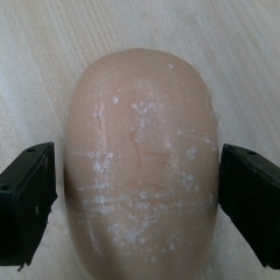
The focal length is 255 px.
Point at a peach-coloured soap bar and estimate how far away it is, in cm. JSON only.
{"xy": [141, 163], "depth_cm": 8.6}
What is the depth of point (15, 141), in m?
0.11
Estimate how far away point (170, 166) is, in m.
0.09
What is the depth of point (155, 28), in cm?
11.3
